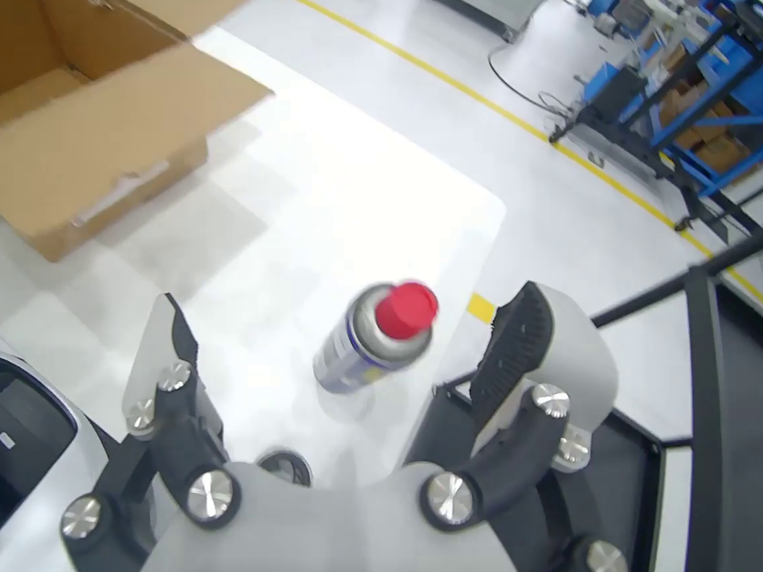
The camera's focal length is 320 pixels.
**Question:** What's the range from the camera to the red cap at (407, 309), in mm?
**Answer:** Around 196 mm.

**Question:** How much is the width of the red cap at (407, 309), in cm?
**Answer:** I'd estimate 4.0 cm.

